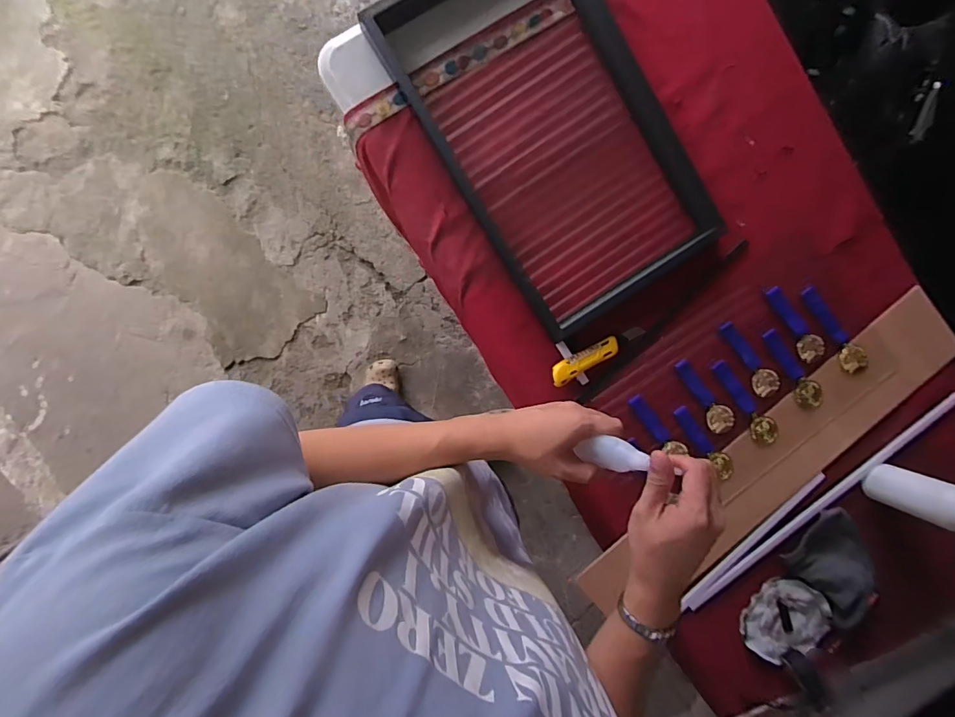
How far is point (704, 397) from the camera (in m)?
0.803
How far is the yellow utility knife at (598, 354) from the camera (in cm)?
77.8
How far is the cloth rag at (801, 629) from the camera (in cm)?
83.7
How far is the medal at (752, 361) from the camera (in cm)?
81.8
